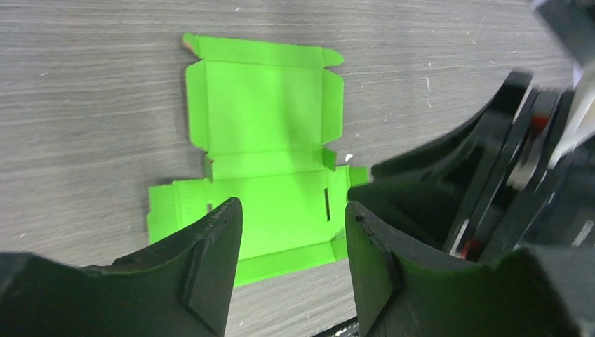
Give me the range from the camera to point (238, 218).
5.4 in
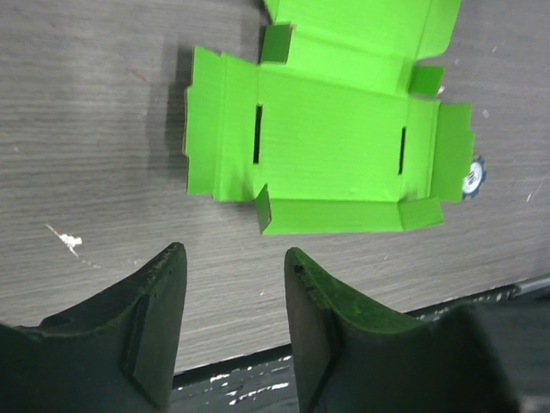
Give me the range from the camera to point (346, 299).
3.5 in
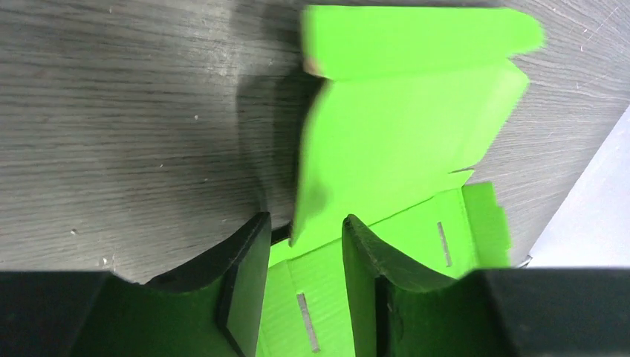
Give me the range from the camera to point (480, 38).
6.6 in
